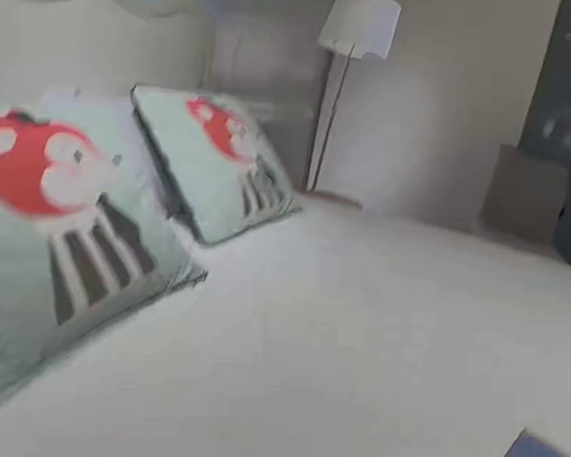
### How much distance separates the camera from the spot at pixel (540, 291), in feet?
2.7 feet

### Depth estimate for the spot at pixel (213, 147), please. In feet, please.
3.1 feet

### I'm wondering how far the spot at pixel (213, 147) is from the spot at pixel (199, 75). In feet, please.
2.1 feet

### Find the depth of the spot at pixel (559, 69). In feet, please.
7.3 feet

